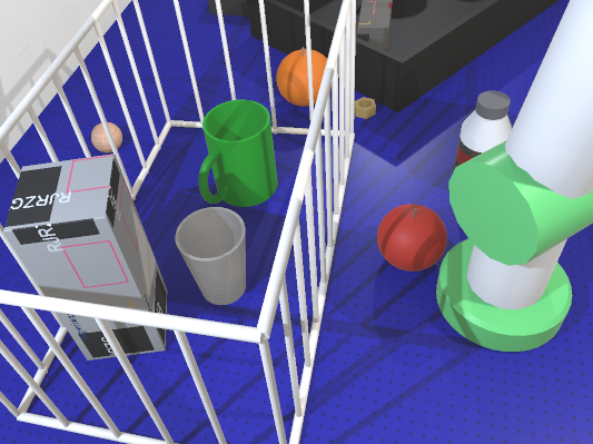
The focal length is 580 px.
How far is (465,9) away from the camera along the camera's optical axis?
914 mm

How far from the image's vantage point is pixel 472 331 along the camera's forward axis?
52.1 cm

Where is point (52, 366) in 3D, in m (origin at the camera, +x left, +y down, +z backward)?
(0.233, 0.139, -0.538)

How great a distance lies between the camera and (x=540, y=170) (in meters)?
0.394

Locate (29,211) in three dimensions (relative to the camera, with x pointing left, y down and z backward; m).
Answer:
(0.196, -0.007, -0.410)

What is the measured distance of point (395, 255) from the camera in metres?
0.559

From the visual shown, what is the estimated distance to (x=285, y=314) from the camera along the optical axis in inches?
14.54

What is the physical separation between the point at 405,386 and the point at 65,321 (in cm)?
30.0

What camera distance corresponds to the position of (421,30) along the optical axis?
0.882 m

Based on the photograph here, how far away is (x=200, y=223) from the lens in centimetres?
55.4

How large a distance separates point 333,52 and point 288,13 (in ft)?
1.222

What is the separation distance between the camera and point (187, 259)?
0.517 m

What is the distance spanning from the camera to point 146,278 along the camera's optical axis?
0.502m

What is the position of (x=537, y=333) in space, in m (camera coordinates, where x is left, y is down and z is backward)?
(-0.201, 0.093, -0.504)
